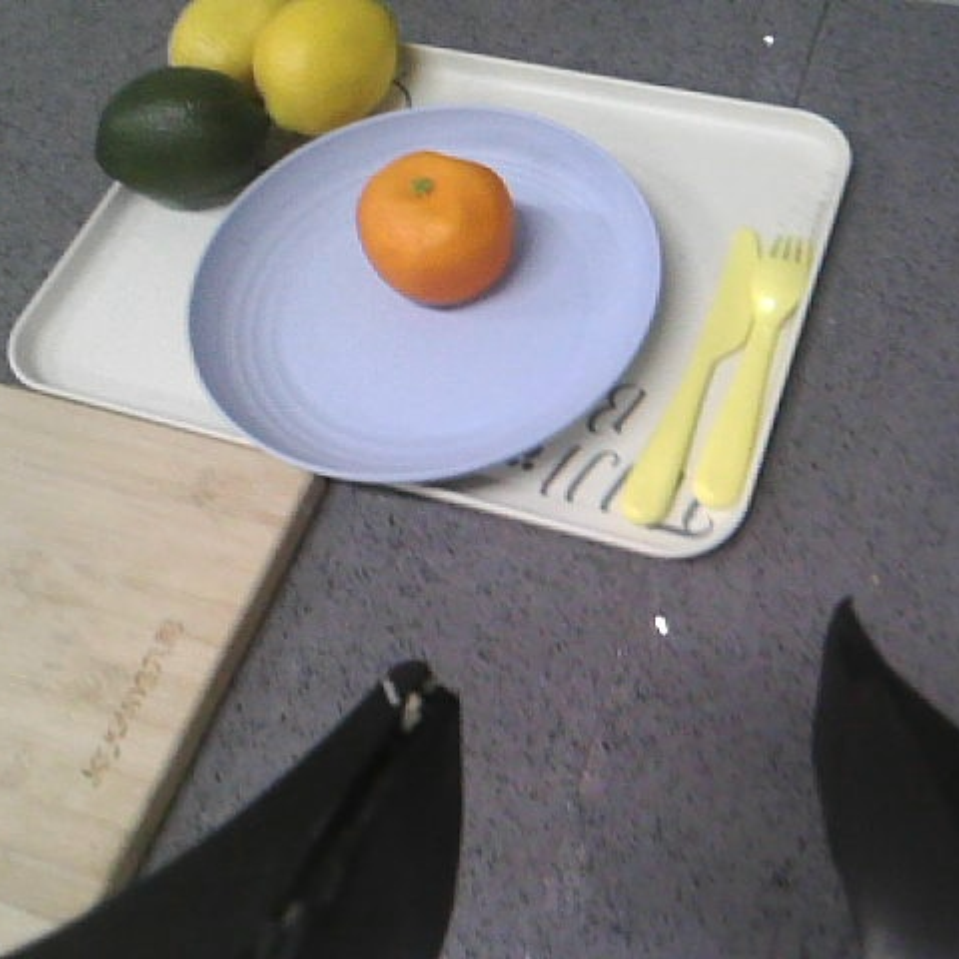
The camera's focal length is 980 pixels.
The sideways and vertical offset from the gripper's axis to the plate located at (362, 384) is 12.7cm to the left and 6.5cm down.
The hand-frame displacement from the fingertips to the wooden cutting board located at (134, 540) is 21.6cm to the left, 11.8cm down and 29.9cm forward.
